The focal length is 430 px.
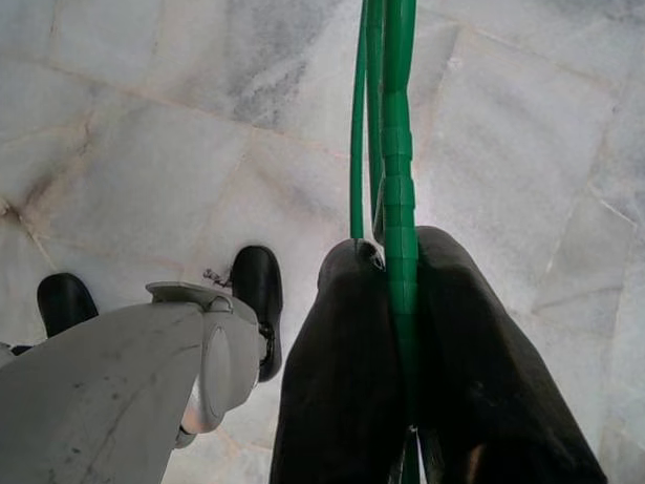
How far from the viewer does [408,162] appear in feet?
0.24

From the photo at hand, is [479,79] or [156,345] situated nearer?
[156,345]

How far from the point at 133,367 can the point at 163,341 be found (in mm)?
33

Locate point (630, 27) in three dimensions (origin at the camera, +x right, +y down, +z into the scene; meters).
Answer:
(0.487, -0.338, 0.667)

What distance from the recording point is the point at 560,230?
2.187 ft

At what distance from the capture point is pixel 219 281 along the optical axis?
639 mm

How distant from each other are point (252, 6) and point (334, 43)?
0.426ft

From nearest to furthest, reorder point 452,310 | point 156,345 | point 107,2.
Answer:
point 452,310 → point 156,345 → point 107,2

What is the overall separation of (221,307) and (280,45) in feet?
1.50

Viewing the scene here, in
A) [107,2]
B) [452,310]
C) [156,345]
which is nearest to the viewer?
[452,310]

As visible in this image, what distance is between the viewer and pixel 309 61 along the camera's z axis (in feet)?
2.04

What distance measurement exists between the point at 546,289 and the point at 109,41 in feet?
2.48

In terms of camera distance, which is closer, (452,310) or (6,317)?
(452,310)

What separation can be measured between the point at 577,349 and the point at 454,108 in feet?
1.40

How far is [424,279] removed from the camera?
69 mm

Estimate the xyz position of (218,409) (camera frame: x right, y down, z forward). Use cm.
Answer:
(-7.1, 11.6, 29.3)

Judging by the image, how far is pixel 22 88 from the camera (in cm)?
59.6

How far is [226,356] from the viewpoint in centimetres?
30.4

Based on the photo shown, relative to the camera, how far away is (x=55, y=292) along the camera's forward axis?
0.60 metres

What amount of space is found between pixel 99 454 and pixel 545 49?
762 mm

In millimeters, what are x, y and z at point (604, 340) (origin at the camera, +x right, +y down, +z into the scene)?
(451, 157, 681)

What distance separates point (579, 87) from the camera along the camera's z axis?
2.184 ft

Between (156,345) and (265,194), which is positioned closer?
(156,345)
